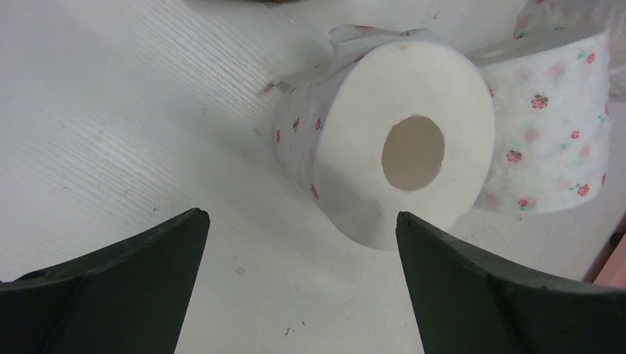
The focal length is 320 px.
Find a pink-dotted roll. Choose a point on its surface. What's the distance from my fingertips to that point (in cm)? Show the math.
Where the fingertips would meet: pixel (300, 217), depth ≈ 14.9 cm
Pink-dotted roll: pixel (384, 147), depth ≈ 16.6 cm
Ahead = object depth - fingertip depth = 16.6 - 14.9 = 1.7 cm
Right of the fingertips ≈ 4.3 cm
Down from the fingertips ≈ -3.5 cm
Straight-line distance = √(ahead² + right² + down²) = √(1.7² + 4.3² + (-3.5)²) = 5.8 cm
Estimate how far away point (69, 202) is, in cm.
22.6
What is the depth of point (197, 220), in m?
0.138
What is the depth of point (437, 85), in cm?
15.8
